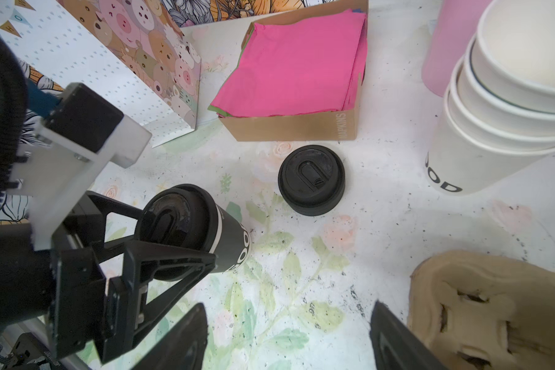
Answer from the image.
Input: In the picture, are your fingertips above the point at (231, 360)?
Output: yes
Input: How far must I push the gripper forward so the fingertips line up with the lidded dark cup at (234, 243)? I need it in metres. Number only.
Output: 0.123
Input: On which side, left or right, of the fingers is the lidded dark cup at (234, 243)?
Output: left
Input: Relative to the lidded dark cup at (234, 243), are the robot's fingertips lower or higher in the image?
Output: lower
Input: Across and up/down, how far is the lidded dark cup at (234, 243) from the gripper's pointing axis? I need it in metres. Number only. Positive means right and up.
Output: (-0.063, -0.064)
